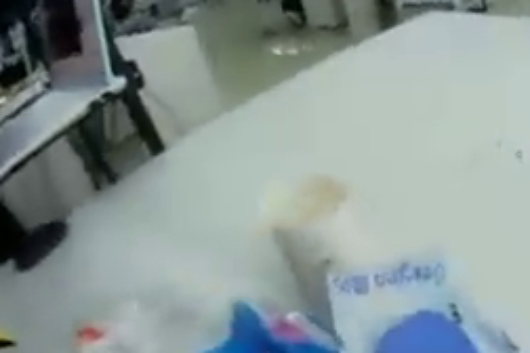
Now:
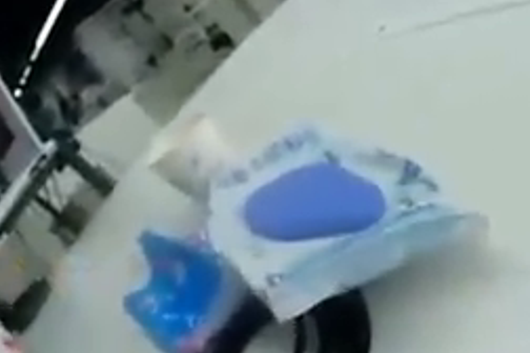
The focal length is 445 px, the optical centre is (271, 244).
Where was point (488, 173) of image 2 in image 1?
out of view
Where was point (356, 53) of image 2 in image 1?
[486, 166]
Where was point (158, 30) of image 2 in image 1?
out of view
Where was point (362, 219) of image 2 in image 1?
out of view
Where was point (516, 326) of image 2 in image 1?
out of view
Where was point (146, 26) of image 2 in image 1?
out of view
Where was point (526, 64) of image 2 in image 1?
out of view
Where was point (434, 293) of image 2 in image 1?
out of view
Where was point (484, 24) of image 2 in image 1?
out of view
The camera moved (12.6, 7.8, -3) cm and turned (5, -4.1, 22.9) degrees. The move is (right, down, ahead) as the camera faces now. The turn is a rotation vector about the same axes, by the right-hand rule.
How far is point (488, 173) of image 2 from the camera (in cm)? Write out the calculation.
Match in image 1: out of view, so can't triangulate
Depth ~ 22.7 cm
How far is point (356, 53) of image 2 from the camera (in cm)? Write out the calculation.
Match in image 1: (486, 166)
Lens distortion: too large to triangulate
Depth ~ 46.8 cm
